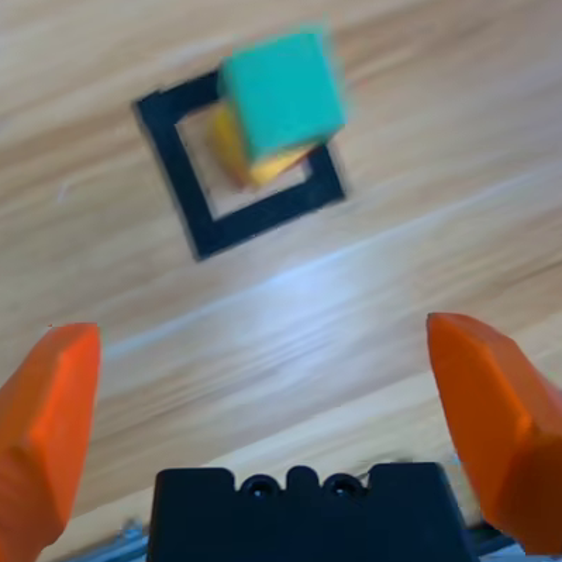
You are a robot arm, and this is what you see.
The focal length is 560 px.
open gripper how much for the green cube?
~0.043 metres
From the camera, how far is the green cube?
~0.217 metres
